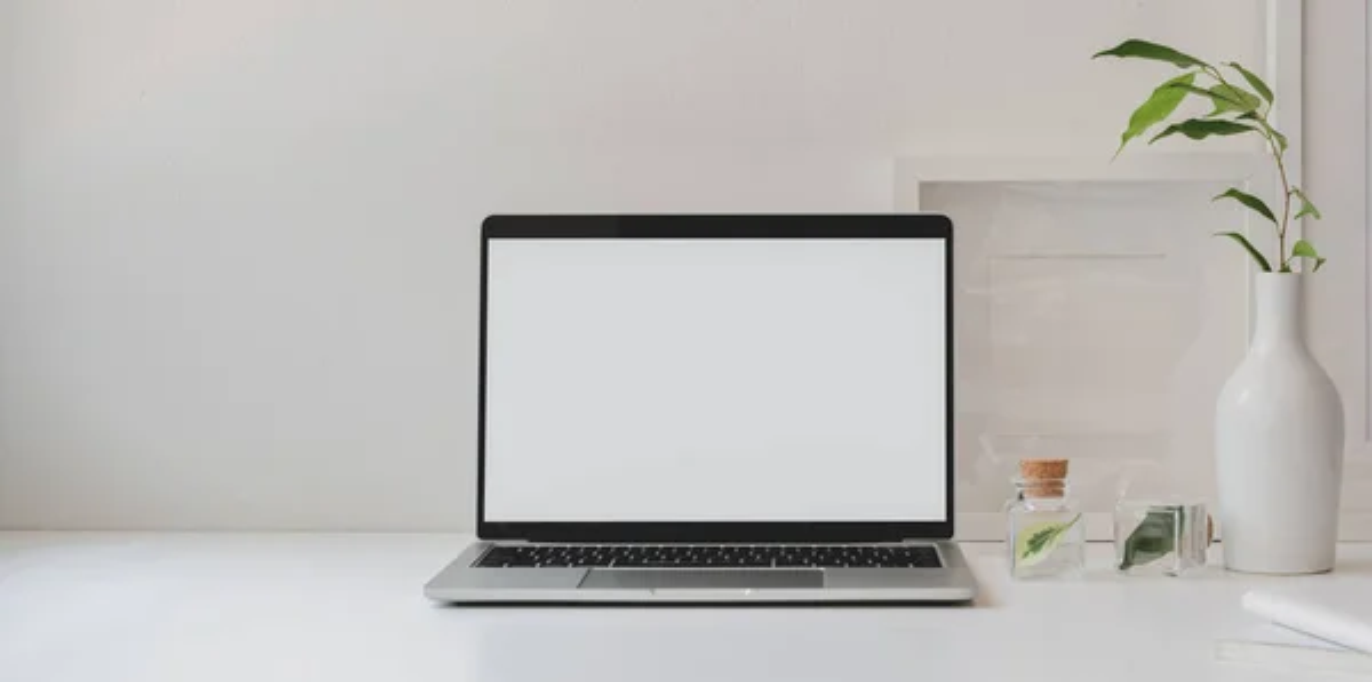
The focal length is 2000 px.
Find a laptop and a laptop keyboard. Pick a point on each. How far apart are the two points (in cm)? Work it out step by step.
Laptop: at (714, 413), depth ≈ 129.4 cm
Laptop keyboard: at (710, 554), depth ≈ 123.0 cm
Offset across the image ≈ 8.5 cm
Depth offset = 129.4 - 123.0 = 6.4 cm
Total distance = √(offset across the image² + depth offset²) = √(8.5² + 6.4²) = 10.6 cm
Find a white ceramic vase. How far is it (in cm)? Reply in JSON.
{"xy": [1279, 445], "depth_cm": 121.5}
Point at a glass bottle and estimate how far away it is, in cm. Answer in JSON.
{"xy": [1046, 522], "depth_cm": 120.0}
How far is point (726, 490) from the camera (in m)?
1.286
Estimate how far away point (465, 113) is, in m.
1.400
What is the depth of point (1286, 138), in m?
1.364
